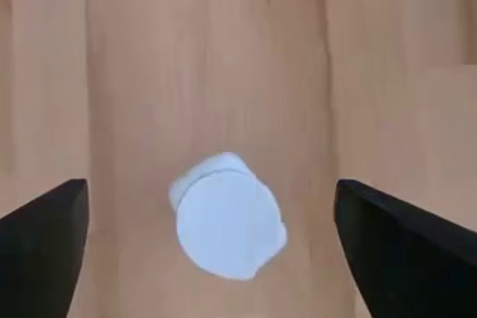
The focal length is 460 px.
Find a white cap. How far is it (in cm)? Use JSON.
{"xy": [231, 230], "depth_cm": 16.7}
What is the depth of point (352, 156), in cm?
24.6
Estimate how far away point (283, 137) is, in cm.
25.1
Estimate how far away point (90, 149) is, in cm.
26.1
